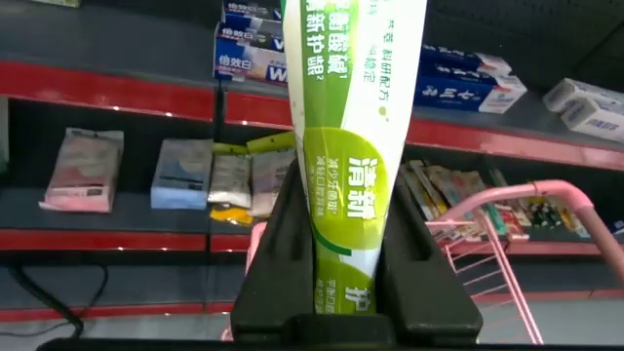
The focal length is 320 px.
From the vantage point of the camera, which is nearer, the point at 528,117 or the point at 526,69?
the point at 528,117

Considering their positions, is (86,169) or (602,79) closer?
(86,169)

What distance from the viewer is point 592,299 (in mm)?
1558

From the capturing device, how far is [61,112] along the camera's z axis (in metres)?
0.782

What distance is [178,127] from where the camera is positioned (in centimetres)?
84.9

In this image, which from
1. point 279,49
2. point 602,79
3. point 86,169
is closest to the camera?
point 279,49

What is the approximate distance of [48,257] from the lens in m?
0.965

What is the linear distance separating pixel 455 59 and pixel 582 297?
1625 millimetres

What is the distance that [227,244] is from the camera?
29.46 inches

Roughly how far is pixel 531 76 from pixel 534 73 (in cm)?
3.4

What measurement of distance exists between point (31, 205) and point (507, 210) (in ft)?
4.130

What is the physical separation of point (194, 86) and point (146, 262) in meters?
0.831

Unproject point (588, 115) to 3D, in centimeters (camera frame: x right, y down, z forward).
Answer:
(51.5, -11.5, 58.4)

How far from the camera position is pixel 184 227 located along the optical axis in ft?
2.391

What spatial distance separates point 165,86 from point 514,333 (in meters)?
1.654

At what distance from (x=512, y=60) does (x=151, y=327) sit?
4.188 feet

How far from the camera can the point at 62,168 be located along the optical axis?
69.8 cm

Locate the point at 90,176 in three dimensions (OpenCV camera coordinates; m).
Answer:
(-0.469, -0.003, 0.701)

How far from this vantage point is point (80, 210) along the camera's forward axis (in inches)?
26.78

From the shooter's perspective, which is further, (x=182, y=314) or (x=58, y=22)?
(x=182, y=314)

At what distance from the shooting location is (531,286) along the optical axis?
1.386 meters

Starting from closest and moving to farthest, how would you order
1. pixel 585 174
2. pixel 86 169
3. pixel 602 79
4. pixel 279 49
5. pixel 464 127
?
pixel 279 49 → pixel 464 127 → pixel 86 169 → pixel 602 79 → pixel 585 174

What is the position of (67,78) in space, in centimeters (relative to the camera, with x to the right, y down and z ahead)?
(-27.0, -11.3, 36.6)
